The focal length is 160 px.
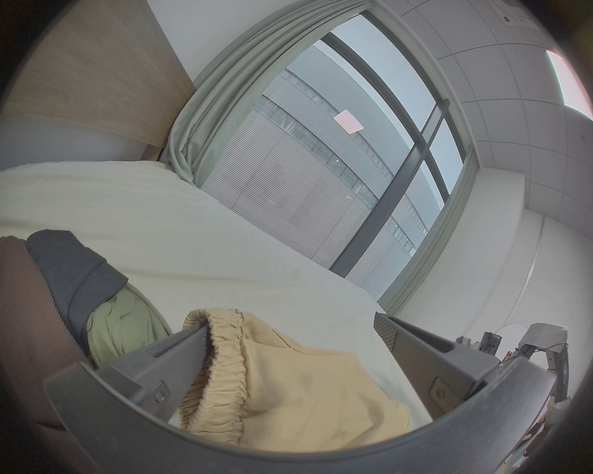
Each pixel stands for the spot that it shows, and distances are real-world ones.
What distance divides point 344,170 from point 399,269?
127.3 cm

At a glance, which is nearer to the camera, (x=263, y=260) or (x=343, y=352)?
(x=343, y=352)

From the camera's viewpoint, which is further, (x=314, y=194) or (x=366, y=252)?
(x=366, y=252)

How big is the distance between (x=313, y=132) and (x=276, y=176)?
0.42m

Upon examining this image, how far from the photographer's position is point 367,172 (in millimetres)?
1246

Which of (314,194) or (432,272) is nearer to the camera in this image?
(314,194)

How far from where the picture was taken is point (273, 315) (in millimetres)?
340

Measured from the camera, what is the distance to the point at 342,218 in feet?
4.34

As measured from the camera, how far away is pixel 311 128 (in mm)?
1000

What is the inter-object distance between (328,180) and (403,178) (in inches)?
30.96

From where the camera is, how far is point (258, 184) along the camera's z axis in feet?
3.41

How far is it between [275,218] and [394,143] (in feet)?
4.29

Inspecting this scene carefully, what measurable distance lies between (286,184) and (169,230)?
877mm

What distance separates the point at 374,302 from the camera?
4.012ft

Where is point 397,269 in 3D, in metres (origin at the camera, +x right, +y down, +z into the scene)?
(1.136, 0.362, 1.600)

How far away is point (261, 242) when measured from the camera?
2.526ft

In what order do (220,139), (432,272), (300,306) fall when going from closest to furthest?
1. (300,306)
2. (220,139)
3. (432,272)

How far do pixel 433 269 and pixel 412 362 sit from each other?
2287 millimetres

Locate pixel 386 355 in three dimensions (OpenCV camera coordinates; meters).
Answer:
(0.342, 0.447, 0.468)

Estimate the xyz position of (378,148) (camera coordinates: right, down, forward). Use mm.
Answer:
(727, -780, 1199)

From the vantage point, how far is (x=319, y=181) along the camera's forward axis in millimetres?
1155

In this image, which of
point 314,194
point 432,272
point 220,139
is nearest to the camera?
point 220,139

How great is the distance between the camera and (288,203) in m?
1.15
